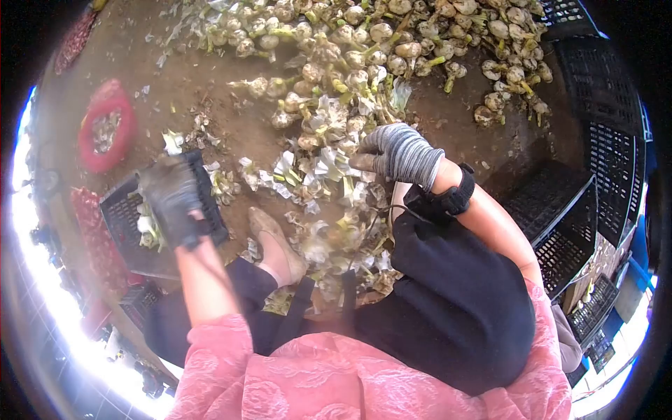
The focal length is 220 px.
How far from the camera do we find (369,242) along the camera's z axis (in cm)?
54.6

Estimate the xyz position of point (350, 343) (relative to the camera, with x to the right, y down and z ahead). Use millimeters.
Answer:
(18, 136, 213)

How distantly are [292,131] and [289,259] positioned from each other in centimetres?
31.4

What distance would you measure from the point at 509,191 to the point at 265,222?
2.199 ft

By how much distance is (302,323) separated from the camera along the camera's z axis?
1.198 feet

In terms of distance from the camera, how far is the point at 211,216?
54.2 cm

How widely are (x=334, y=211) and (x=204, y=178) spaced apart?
373 millimetres

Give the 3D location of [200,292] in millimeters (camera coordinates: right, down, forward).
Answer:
(-195, 102, 257)

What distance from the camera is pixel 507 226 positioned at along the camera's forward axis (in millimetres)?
206

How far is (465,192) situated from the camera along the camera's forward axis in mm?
212

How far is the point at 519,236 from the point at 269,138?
532 millimetres

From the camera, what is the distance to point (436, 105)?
0.402m

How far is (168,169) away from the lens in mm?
289

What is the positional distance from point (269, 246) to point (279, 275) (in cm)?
7.5

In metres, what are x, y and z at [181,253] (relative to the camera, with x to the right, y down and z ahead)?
(-0.223, 0.047, 0.254)

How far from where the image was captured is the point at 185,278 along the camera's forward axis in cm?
25.4

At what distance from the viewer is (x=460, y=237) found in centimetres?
23.3

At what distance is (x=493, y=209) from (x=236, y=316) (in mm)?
384
